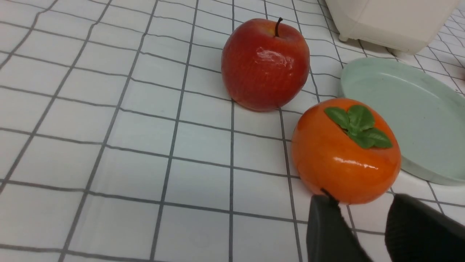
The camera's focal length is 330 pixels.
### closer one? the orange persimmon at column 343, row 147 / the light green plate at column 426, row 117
The orange persimmon.

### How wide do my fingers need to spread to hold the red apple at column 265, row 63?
7.5cm.

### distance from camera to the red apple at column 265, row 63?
25.8cm.

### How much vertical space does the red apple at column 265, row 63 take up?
7.0cm.

